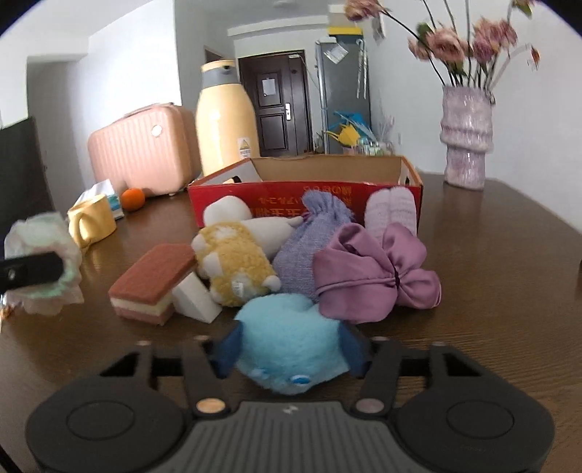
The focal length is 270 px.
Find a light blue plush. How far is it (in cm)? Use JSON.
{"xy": [290, 352], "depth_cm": 13.2}
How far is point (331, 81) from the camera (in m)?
2.515
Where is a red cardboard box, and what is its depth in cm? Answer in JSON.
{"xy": [271, 186], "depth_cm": 33.6}
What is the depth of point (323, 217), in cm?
25.6
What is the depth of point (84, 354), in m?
0.186
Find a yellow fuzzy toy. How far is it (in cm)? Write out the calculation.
Position in the image: (239, 271)
Endpoints: (207, 277), (261, 248)
Size in the image = √((261 - 207)² + (277 - 248)²) = 61 px
Real size ≈ 5.2 cm
Distance from the camera = focal length × real size / size in the image = 270 × 5.2 / 61 = 23.0 cm
